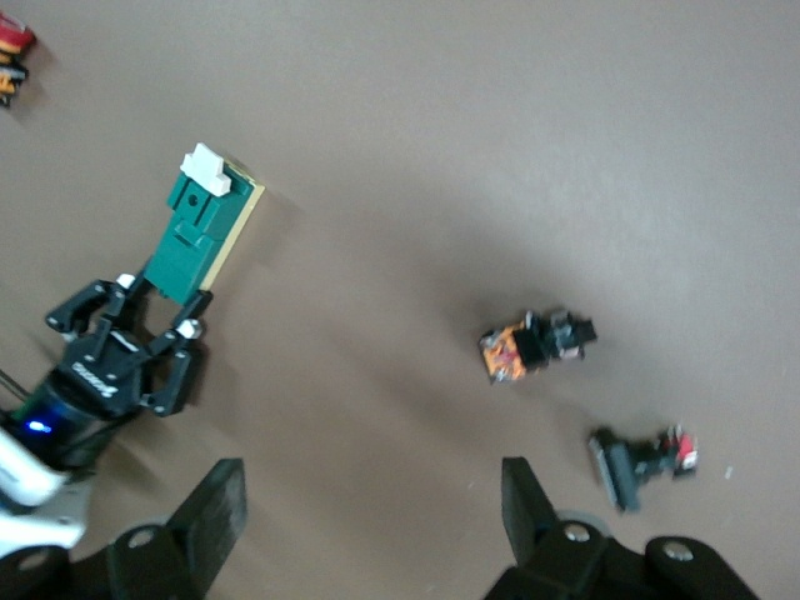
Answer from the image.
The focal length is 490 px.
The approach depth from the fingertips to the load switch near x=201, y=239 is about 9.2 inches.
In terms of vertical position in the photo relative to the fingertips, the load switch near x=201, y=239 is further up.
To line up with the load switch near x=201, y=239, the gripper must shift left.
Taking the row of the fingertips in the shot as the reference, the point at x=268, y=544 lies below it.
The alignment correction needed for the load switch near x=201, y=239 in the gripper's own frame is 5.8 inches left and 3.3 inches up.
